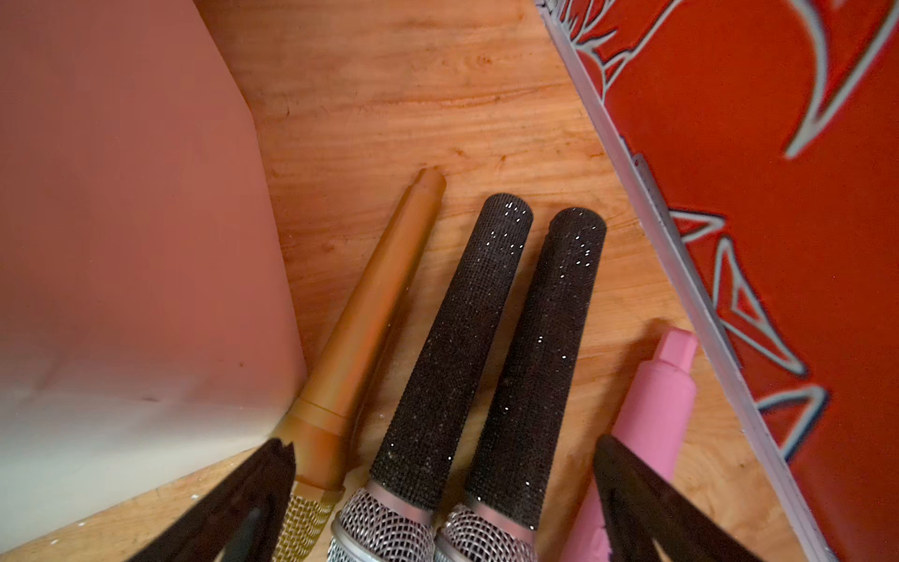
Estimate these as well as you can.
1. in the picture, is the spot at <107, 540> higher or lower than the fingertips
lower
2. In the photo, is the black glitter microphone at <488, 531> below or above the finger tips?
below
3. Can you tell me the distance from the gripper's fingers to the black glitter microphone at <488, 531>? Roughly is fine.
9 centimetres
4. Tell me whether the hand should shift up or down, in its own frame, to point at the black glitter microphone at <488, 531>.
down
